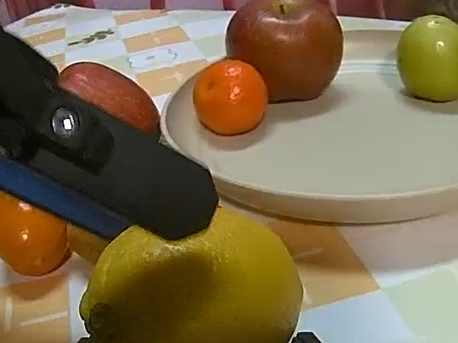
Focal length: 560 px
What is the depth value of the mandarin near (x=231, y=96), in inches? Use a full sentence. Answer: Looking through the camera, the mandarin near (x=231, y=96) is about 10.9 in away.
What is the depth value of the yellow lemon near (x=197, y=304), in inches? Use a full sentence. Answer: Looking through the camera, the yellow lemon near (x=197, y=304) is about 4.7 in away.
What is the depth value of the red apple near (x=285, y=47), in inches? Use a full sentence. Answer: Looking through the camera, the red apple near (x=285, y=47) is about 11.2 in away.
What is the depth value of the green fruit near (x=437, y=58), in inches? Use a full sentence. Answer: Looking through the camera, the green fruit near (x=437, y=58) is about 10.6 in away.
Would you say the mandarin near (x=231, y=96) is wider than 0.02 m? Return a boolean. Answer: True
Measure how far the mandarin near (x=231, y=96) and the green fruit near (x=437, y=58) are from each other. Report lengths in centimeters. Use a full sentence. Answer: The mandarin near (x=231, y=96) and the green fruit near (x=437, y=58) are 11.3 cm apart.
